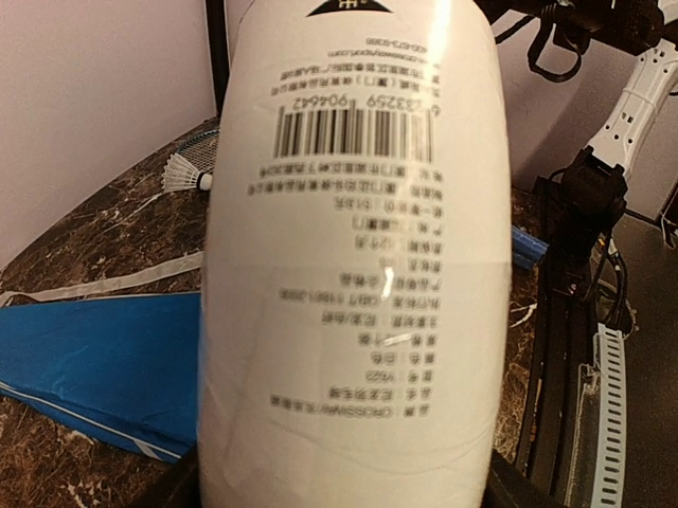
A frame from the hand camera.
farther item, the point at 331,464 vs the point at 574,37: The point at 574,37
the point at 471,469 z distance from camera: 5.3 cm
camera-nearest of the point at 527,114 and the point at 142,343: The point at 142,343
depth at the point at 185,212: 50.6 cm
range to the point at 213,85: 78.3 cm
